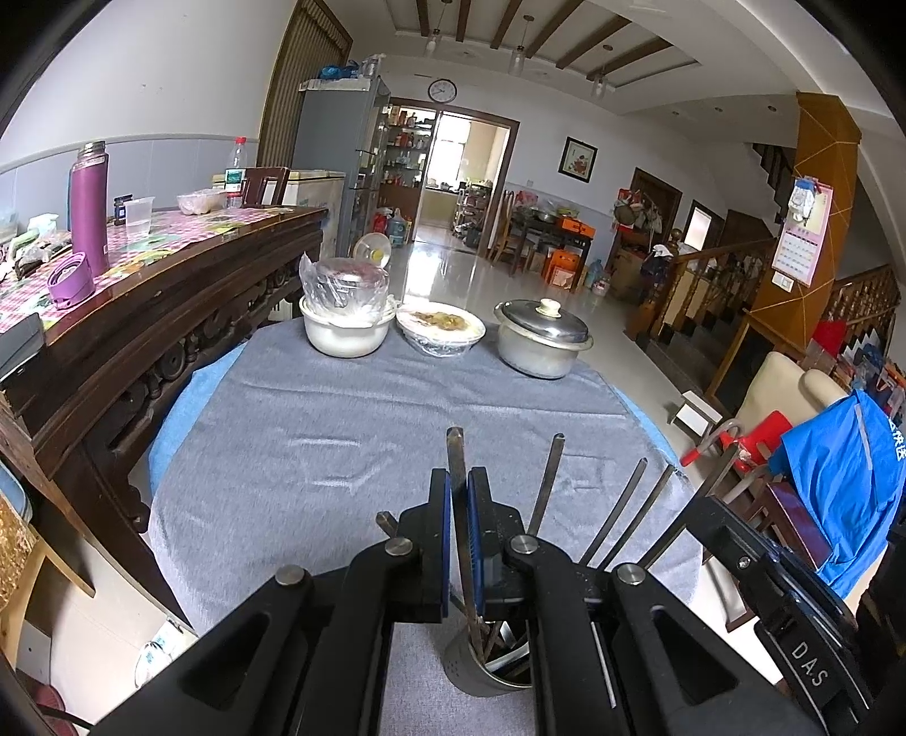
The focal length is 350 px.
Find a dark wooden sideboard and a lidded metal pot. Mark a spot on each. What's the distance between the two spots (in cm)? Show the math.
Dark wooden sideboard: pixel (170, 317), depth ~ 36.5 cm
Lidded metal pot: pixel (541, 340), depth ~ 64.6 cm
Offset across the image ~ 56.9 cm
Depth offset = 64.6 - 36.5 = 28.1 cm
Straight-line distance = sqrt(offset across the image**2 + depth offset**2) = sqrt(56.9**2 + 28.1**2) = 63.5 cm
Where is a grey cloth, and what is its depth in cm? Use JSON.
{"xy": [340, 431], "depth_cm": 46.1}
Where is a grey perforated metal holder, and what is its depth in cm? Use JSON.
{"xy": [470, 671], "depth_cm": 18.3}
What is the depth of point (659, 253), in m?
2.575
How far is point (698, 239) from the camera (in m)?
4.380
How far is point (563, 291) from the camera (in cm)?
401.7
